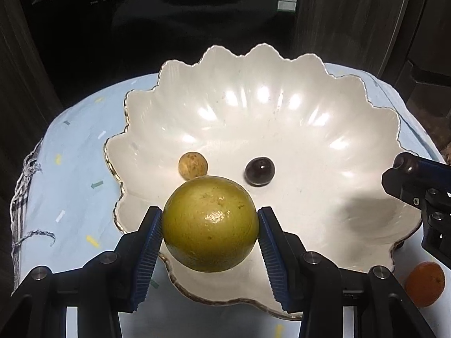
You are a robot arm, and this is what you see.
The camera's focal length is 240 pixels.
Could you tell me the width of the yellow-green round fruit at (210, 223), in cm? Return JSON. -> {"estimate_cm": 4.3}
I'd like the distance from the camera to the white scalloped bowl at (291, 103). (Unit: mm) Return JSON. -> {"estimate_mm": 284}
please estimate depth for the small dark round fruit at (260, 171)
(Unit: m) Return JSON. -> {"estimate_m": 0.214}
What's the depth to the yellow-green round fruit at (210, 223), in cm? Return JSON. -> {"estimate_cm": 9.3}
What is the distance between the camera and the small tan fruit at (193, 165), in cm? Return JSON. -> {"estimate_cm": 21.9}
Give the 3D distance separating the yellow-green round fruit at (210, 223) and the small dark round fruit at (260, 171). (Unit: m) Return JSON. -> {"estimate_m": 0.130}
